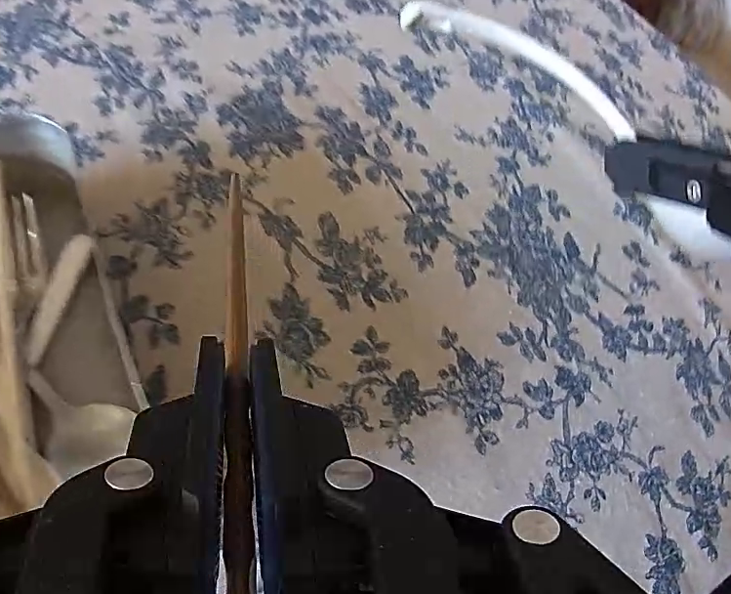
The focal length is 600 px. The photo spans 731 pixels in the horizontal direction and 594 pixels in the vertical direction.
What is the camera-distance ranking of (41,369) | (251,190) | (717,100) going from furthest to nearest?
(717,100)
(251,190)
(41,369)

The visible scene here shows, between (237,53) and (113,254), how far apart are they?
18.1cm

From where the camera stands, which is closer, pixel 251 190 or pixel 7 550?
pixel 7 550

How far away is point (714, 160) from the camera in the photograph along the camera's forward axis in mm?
173

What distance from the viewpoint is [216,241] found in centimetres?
28.8

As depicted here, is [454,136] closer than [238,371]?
No

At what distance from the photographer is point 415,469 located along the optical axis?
245 mm

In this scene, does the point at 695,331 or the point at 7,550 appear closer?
the point at 7,550

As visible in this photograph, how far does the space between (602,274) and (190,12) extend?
337 mm

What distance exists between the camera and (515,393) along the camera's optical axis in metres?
0.27

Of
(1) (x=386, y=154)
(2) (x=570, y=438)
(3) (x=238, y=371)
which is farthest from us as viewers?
(1) (x=386, y=154)

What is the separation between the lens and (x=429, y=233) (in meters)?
0.32

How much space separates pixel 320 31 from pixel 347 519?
393 millimetres

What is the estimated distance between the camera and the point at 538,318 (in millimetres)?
297

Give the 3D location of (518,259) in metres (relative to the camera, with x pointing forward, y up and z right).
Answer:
(0.317, 0.018, 0.083)

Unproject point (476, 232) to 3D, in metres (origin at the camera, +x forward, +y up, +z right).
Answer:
(0.321, 0.034, 0.061)

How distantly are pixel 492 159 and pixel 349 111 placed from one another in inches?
3.67

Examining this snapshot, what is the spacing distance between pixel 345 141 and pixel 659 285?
0.677 feet

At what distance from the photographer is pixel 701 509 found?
253 millimetres

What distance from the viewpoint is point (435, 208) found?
0.33 metres

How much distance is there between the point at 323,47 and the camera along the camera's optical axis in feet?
1.29

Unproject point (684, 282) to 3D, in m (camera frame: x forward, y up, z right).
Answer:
(0.330, 0.001, 0.196)

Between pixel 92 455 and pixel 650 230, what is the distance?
1.088 feet
